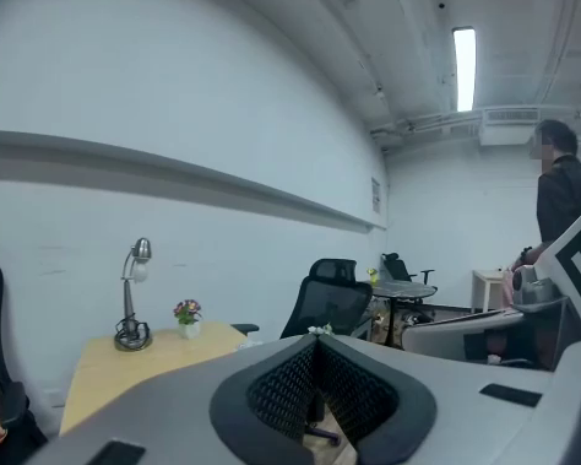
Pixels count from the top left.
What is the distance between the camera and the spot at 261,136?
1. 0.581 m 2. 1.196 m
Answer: 2
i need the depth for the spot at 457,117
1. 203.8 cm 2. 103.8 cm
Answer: 1
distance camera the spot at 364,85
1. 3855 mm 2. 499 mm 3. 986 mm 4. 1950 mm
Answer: 4
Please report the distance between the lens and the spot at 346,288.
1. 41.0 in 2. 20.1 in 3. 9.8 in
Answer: 1
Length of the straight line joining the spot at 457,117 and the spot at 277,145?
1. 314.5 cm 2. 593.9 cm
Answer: 1
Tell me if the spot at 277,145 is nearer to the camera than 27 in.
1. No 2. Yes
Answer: 1
